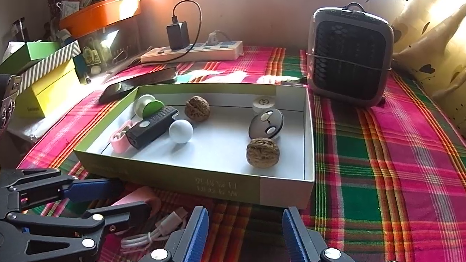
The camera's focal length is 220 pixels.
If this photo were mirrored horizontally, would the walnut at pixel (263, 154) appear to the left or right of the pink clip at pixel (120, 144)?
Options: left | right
left
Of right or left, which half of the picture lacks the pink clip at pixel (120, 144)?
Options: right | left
right
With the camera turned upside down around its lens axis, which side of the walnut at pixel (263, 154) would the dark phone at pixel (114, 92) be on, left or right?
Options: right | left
right
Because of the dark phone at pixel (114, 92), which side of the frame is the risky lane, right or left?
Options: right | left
left
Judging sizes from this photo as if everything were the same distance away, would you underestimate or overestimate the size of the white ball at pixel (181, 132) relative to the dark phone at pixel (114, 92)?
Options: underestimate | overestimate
overestimate
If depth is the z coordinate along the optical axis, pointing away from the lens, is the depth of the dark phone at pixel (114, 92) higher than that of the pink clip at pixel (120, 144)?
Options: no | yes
yes
